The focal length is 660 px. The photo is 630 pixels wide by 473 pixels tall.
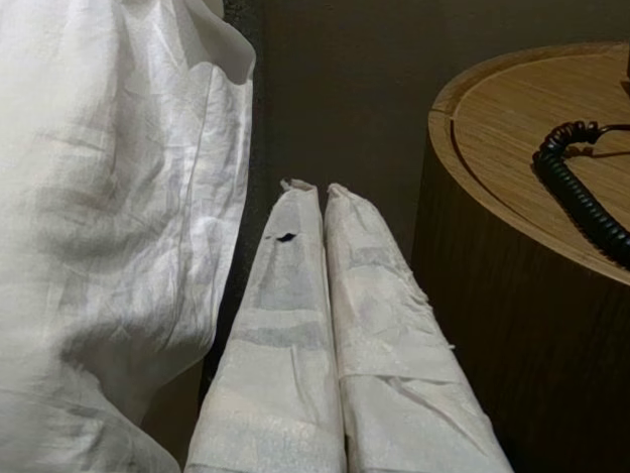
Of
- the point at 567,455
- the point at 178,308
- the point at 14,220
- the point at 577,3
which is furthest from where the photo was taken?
the point at 577,3

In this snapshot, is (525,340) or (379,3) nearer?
(525,340)

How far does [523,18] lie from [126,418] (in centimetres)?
63.3

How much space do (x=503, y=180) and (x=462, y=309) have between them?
9.3cm

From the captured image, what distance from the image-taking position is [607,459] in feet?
1.394

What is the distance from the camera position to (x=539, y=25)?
2.473ft

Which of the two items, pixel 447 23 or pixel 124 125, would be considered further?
pixel 447 23

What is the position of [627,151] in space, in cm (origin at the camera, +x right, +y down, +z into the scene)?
(22.2, -6.0, 48.8)

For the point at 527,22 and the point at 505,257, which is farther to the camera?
the point at 527,22

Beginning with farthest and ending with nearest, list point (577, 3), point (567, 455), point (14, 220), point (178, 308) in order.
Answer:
point (577, 3)
point (567, 455)
point (178, 308)
point (14, 220)

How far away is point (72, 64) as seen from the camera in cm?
37.1

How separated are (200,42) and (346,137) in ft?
1.349

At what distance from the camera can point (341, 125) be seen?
82.7cm

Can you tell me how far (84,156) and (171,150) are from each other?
0.330ft

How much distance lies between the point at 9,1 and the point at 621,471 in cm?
48.4

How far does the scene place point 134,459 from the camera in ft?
1.017

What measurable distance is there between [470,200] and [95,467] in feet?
0.893

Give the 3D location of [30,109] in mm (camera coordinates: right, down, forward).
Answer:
(-152, -68, 341)

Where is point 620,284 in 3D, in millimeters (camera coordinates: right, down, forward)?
(158, 26, 354)

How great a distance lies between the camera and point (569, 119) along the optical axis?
1.753ft

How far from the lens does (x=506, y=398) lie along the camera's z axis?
46.0cm

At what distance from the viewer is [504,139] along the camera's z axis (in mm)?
504

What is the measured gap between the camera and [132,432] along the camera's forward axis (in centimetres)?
31.6
